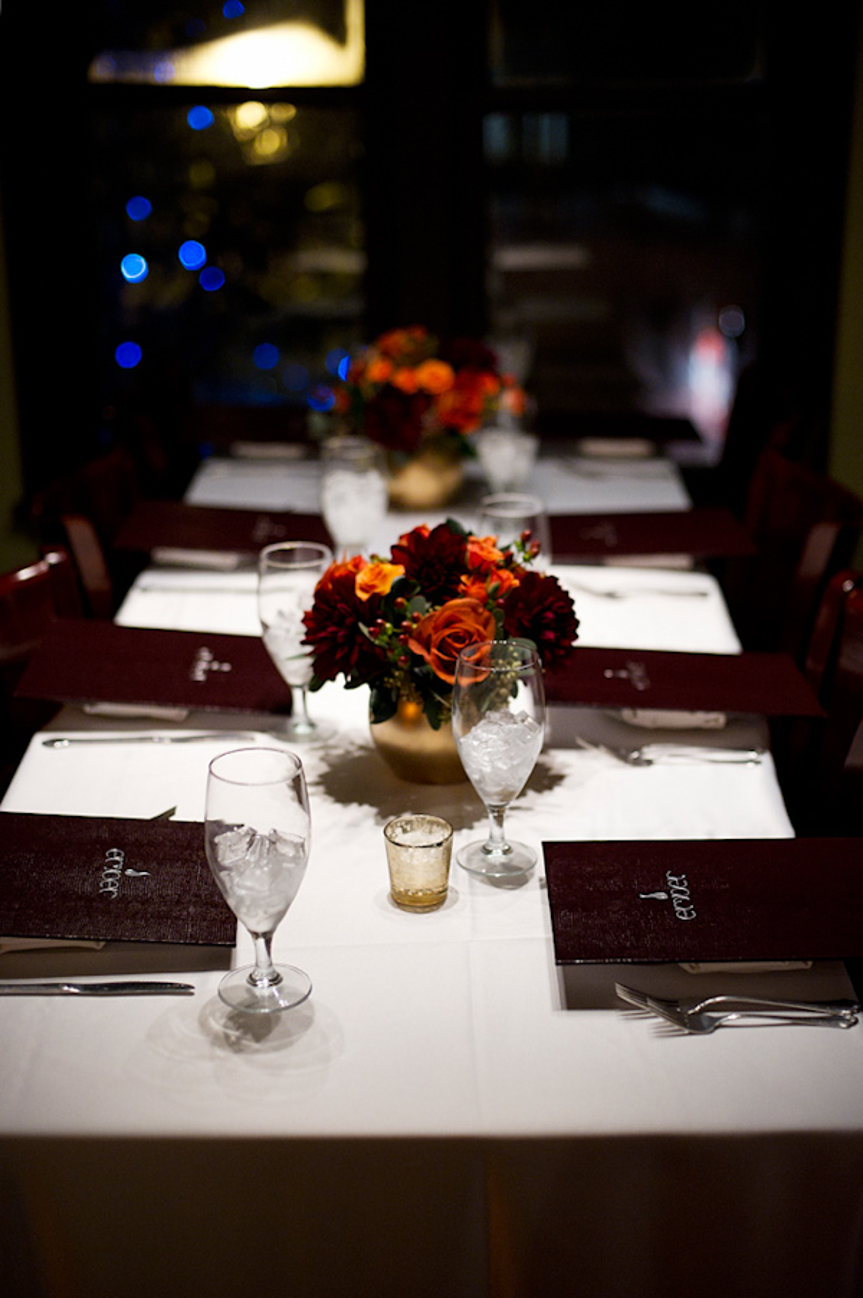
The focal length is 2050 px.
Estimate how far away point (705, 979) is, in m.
1.44
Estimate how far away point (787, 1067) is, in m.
1.35
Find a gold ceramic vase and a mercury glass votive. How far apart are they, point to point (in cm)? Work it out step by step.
Gold ceramic vase: pixel (417, 747), depth ≈ 168.2 cm
Mercury glass votive: pixel (419, 861), depth ≈ 150.9 cm
Offset in the image plane ≈ 7.5 cm
Depth offset = 168.2 - 150.9 = 17.3 cm
Total distance = sqrt(offset in the image plane^2 + depth offset^2) = sqrt(7.5^2 + 17.3^2) = 18.9 cm
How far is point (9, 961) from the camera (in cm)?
145.0
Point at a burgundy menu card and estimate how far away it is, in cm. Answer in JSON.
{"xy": [151, 669], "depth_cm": 188.8}
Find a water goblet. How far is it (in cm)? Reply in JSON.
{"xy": [259, 864], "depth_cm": 136.5}
